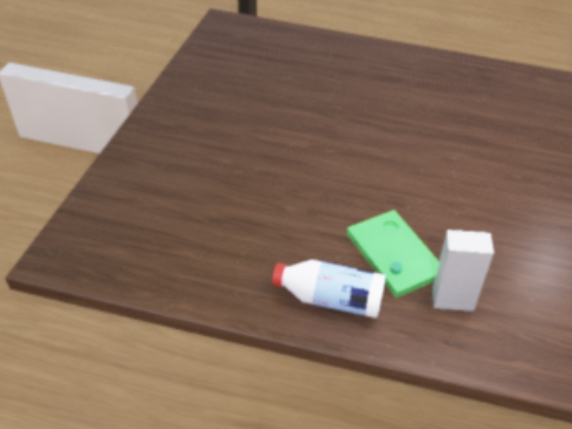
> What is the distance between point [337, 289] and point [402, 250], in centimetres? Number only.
14.9
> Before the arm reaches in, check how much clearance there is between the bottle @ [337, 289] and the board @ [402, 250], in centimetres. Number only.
1.6
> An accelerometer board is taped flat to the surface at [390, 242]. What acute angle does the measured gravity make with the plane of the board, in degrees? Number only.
90
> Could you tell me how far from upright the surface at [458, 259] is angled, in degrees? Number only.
1
